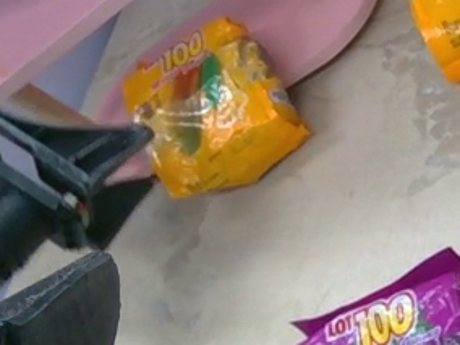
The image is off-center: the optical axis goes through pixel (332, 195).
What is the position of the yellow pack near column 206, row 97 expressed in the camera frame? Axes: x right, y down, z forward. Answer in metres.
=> (-0.110, -0.084, 0.614)
